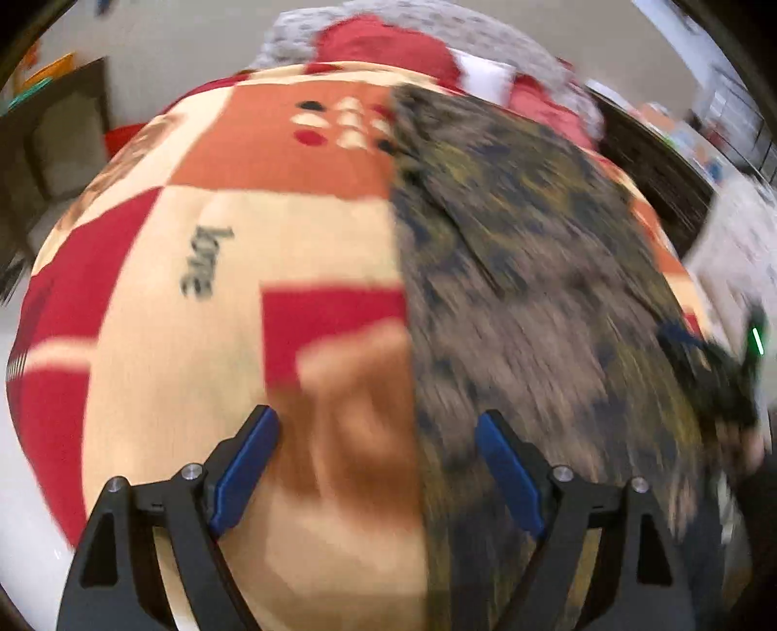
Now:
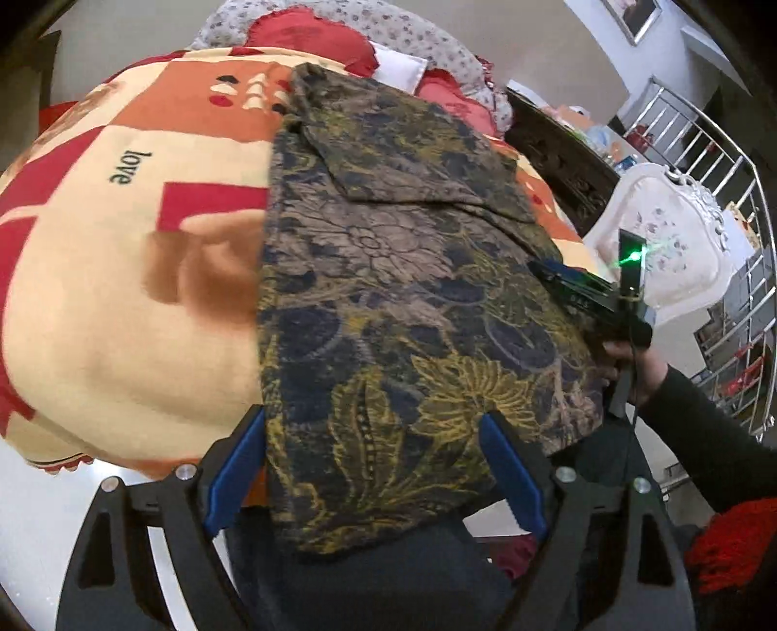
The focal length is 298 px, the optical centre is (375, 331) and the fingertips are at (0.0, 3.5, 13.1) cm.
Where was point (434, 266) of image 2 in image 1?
[587, 379]
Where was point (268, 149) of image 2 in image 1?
[387, 214]
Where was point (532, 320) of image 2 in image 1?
[664, 425]
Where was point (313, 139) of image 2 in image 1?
[440, 195]
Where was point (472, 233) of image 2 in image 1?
[614, 314]
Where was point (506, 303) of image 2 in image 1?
[645, 408]
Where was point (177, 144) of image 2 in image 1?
[265, 211]
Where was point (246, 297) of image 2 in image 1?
[405, 487]
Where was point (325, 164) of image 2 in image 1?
[462, 237]
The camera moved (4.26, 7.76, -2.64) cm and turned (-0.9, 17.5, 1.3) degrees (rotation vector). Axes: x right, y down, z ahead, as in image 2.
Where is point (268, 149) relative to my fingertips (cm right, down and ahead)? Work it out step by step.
Same point in image 1: (387, 214)
Lens distortion: too large to triangulate
Depth ≈ 22.3 cm
Right of the camera ≈ -9.8 cm
Down from the camera ≈ -16.7 cm
From the fingertips = (right, down, depth) - fingertips = (-9.8, -16.7, 22.3) - (0.0, 3.5, 13.1) = (-9.8, -20.2, 9.2) cm
Between the fingers? no
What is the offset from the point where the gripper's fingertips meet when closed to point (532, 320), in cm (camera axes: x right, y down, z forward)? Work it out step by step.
Same point in image 1: (664, 425)
Lens distortion: too large to triangulate
Depth ≈ 23.3 cm
Right of the camera ≈ 13.7 cm
Down from the camera ≈ -1.0 cm
From the fingertips = (right, down, depth) - fingertips = (13.7, -1.0, 23.3) - (0.0, 3.5, 13.1) = (13.7, -4.5, 10.2) cm
Between the fingers? no
